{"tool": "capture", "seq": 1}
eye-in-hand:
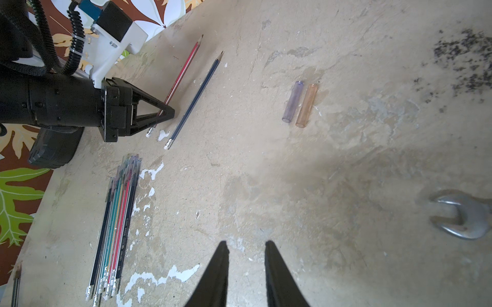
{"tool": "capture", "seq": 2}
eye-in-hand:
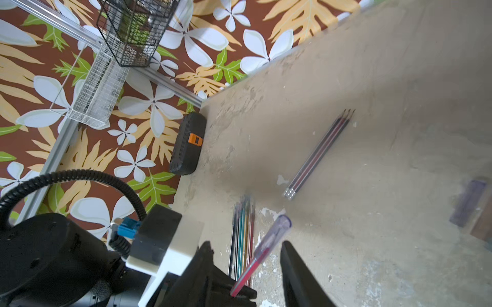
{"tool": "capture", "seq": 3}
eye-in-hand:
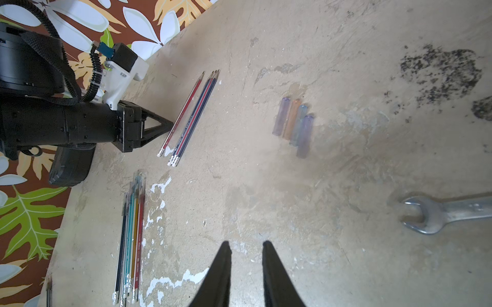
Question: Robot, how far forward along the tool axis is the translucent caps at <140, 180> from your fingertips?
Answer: 242 mm

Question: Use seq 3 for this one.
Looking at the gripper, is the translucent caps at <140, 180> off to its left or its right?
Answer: Left

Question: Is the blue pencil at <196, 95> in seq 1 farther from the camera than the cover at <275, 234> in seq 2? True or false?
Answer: True

